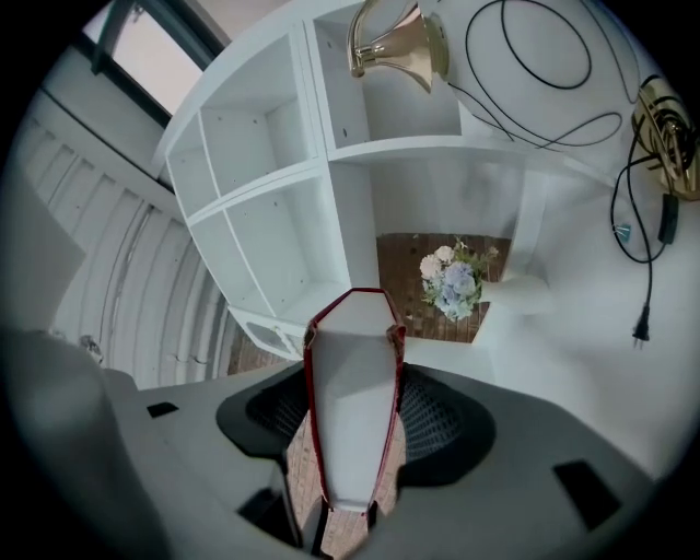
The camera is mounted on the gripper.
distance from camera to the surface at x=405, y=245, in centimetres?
105.0 centimetres.
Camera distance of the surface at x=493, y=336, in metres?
0.565 metres.
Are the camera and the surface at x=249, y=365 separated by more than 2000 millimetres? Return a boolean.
False
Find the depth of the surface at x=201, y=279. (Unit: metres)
1.018 metres.
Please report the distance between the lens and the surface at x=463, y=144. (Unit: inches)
6.7 inches.
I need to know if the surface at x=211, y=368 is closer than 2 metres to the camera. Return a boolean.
True
